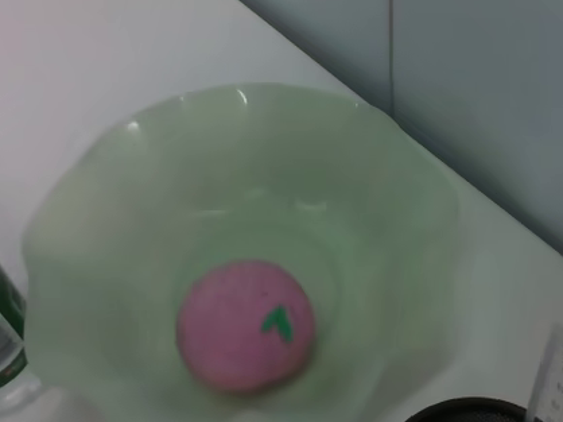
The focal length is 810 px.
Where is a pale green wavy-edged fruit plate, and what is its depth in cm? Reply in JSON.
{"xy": [295, 178], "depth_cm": 47.3}
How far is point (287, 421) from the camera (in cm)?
37.7
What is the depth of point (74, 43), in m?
0.56
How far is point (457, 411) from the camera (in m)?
0.31
